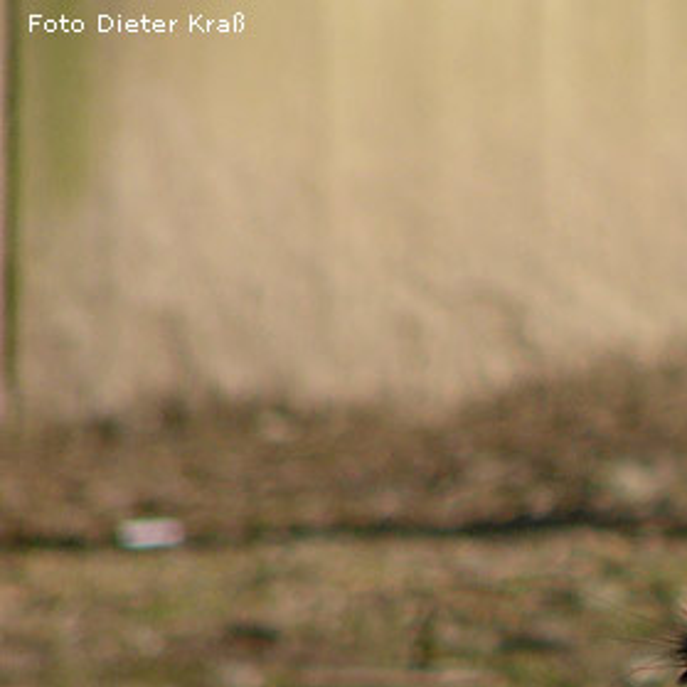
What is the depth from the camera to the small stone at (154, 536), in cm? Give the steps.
Opposite edges: (115, 536), (186, 531)
True span parallel to the image plane ≈ 24.7 cm
Span in pixels = √((186 − 115)² + (536 − 531)²) = 71 px
Focal length ≈ 4400 px
Distance = focal length × true span ÷ span in pixels = 4400 × 24.7 ÷ 71 = 1530.7 cm
